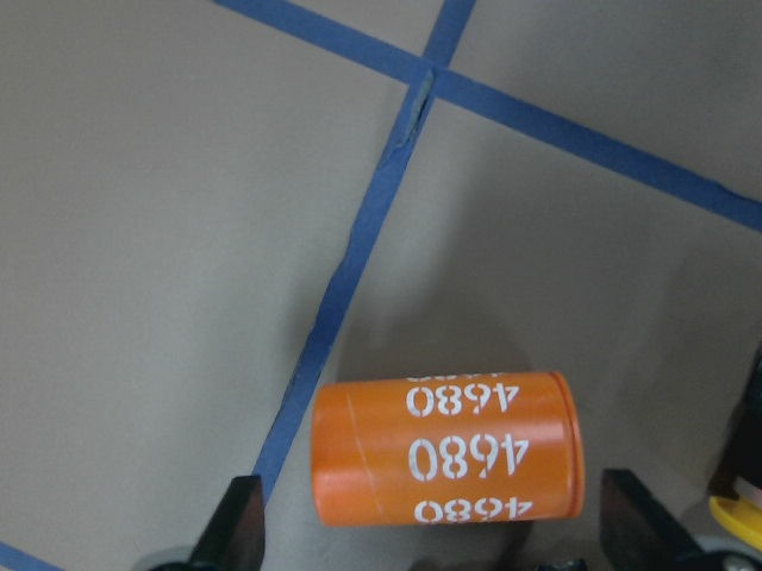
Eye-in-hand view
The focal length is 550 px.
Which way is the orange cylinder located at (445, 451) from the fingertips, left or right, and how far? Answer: 0.2 in right.
